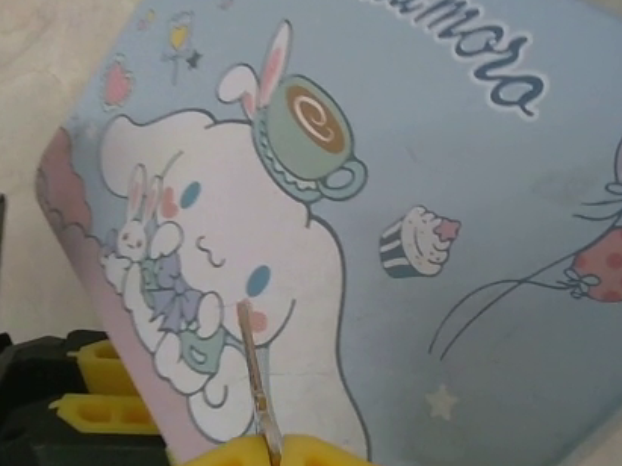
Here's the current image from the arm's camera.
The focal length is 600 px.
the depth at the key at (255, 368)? 12.4 centimeters
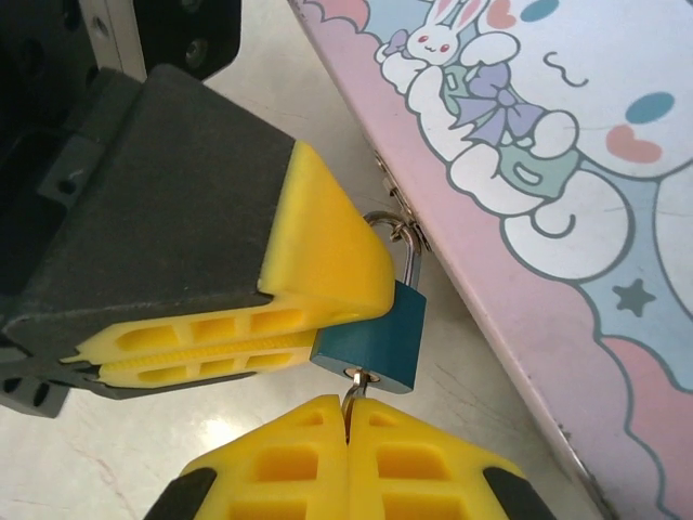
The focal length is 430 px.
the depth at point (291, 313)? 8.1 centimeters
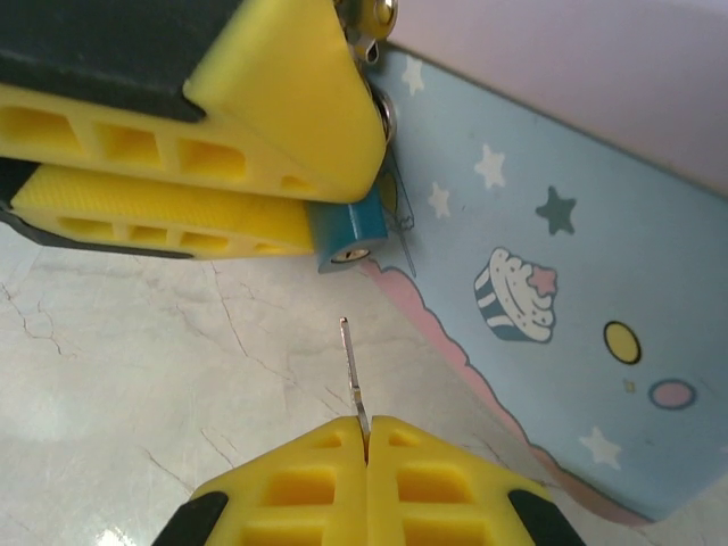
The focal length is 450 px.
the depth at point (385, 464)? 7.1 centimeters
